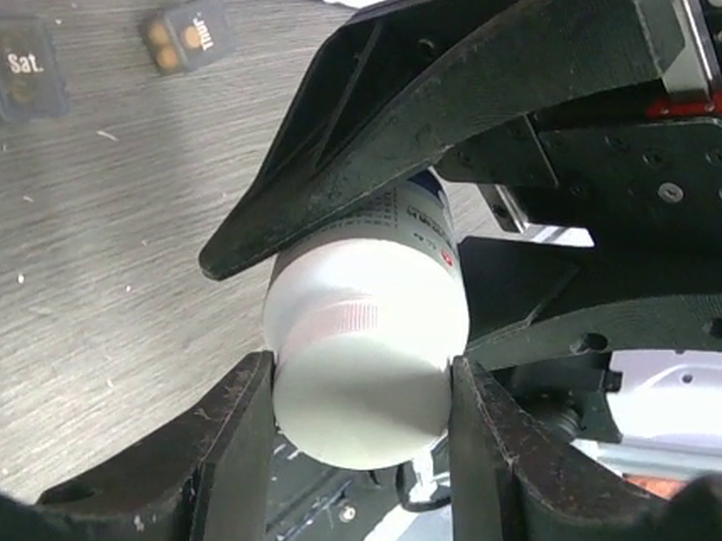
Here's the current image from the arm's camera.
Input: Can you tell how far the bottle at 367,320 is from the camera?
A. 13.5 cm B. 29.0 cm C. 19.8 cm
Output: A.
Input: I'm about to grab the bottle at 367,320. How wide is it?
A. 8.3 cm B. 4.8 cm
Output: B.
